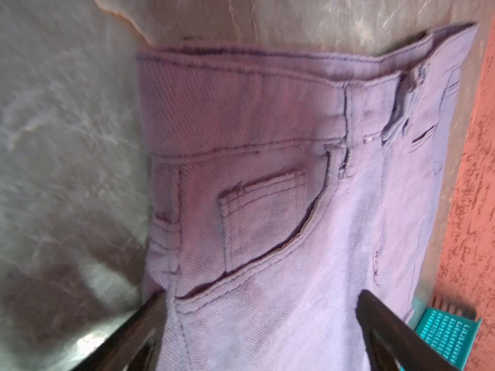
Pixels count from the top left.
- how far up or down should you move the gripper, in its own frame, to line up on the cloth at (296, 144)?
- up: 5.5 centimeters
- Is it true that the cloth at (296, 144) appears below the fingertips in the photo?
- no
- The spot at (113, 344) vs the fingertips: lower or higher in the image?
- lower
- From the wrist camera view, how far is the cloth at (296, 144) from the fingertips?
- 7.5 centimeters
